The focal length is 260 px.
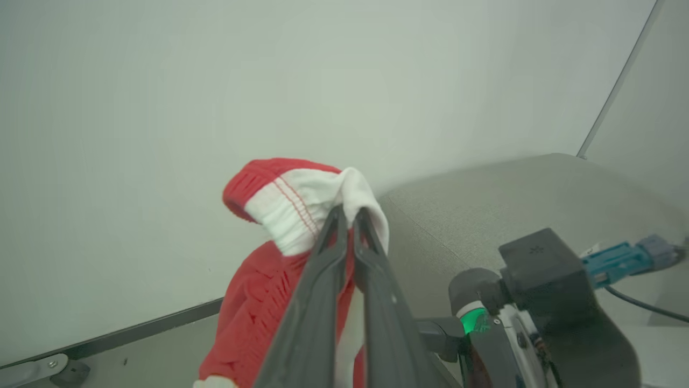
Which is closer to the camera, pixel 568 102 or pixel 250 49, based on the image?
pixel 250 49

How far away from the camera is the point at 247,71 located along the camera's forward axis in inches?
16.99

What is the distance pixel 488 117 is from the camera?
815 mm

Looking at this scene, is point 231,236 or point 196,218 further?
point 231,236

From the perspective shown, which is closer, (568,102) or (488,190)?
(488,190)

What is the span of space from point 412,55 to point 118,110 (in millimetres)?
555

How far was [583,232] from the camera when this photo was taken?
56.1 centimetres

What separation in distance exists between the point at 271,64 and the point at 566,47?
0.968 meters

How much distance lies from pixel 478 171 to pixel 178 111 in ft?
2.586

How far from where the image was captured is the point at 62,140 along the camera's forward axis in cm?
35.5

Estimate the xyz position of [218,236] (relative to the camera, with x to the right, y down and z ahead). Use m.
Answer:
(-0.279, 0.068, 0.576)

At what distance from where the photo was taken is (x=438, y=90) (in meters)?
0.659

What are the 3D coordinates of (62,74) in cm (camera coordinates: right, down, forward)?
(-37.2, -17.4, 31.9)

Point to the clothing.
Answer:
(253, 302)

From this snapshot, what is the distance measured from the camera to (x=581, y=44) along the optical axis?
2.797 ft

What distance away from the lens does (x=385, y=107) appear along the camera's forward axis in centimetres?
61.0

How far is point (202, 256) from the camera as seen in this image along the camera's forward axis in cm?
58.0

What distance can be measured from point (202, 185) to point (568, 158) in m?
1.292
